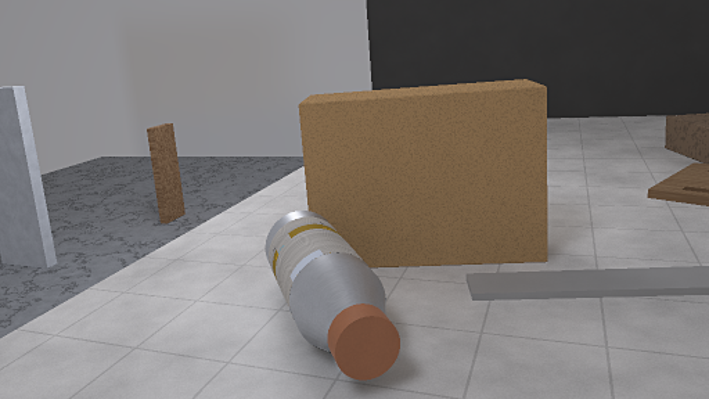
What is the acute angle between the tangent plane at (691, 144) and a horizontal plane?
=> approximately 90°
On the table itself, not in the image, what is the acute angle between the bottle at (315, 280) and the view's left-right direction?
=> approximately 73°
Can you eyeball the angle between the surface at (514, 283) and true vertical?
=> approximately 90°
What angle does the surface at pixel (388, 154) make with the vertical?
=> approximately 0°
